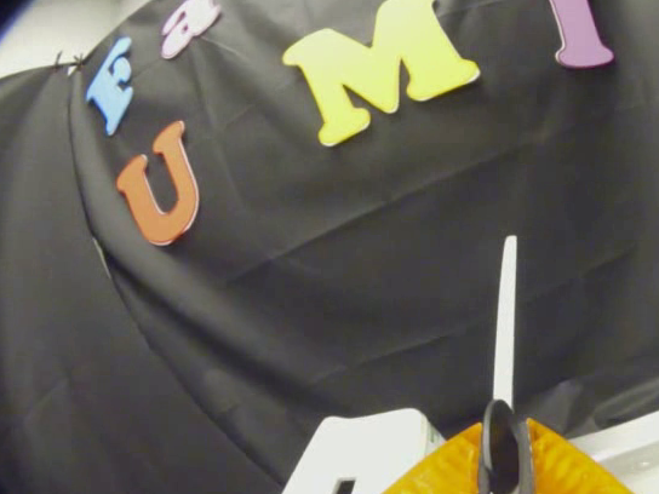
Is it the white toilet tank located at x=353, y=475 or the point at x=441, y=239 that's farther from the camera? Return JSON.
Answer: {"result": "point at x=441, y=239"}
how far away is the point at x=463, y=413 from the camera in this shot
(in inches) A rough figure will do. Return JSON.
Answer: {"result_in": 41}
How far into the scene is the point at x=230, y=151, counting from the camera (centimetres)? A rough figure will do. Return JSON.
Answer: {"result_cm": 101}
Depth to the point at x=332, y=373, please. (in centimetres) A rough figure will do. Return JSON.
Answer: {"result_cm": 114}
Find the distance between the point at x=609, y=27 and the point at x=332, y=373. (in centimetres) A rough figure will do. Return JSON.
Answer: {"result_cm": 135}
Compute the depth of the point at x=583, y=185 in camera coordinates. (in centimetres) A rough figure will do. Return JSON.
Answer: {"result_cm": 78}
